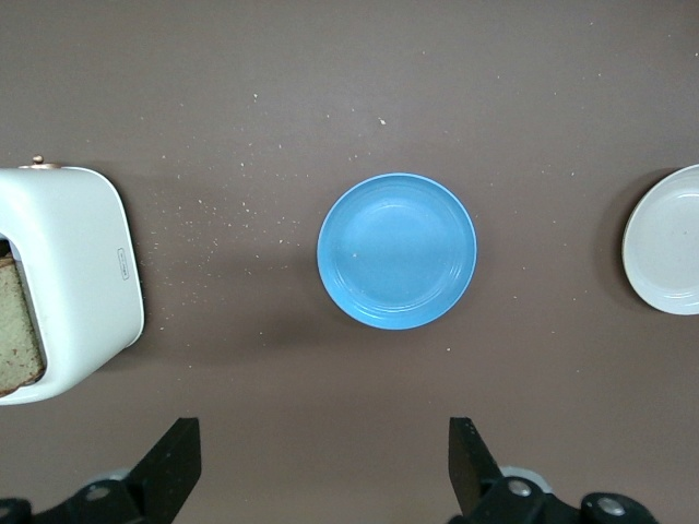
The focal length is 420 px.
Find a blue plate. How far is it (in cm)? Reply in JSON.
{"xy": [397, 240], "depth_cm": 53.9}
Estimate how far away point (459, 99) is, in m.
0.511
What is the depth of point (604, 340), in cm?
58.6
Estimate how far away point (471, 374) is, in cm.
59.1
